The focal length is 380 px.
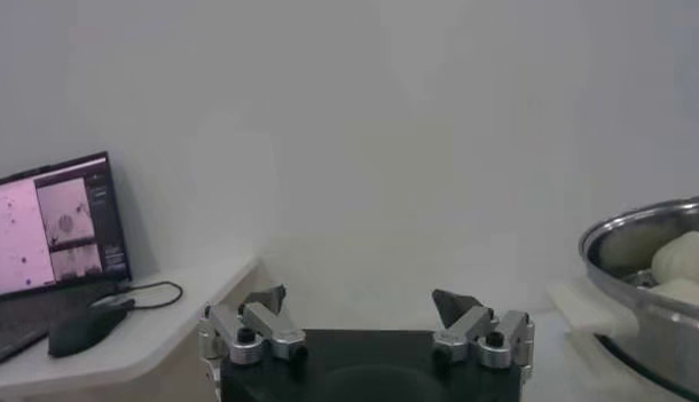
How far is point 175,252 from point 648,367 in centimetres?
74.0

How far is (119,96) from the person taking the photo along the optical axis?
0.712 metres

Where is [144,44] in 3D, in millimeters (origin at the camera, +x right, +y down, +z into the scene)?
(-377, -289, 686)

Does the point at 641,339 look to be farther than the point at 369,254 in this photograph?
No

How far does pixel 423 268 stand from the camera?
0.681m

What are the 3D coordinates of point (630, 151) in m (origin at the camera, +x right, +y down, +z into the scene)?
(0.441, -0.077, 0.589)

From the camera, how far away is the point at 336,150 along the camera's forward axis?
2.185ft

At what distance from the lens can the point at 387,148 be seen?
65.1cm

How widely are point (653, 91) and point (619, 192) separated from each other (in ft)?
0.522

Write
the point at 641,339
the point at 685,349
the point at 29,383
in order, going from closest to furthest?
the point at 685,349 → the point at 641,339 → the point at 29,383

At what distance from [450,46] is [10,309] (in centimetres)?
92.0

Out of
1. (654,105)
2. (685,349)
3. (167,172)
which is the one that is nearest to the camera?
(685,349)

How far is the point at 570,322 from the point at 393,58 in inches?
18.42

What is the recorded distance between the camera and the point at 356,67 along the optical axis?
0.634 m

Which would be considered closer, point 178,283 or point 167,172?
point 178,283

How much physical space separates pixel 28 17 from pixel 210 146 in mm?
436

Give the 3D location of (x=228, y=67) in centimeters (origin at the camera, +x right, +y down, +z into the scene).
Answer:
(-21.6, -23.9, 66.9)

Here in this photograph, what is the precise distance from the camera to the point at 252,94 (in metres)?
0.671

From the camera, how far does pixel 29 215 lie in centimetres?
75.4

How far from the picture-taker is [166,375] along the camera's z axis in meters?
0.805

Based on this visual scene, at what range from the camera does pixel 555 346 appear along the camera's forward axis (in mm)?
568

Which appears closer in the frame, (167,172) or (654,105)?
(654,105)

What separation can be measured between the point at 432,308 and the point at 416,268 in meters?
0.082
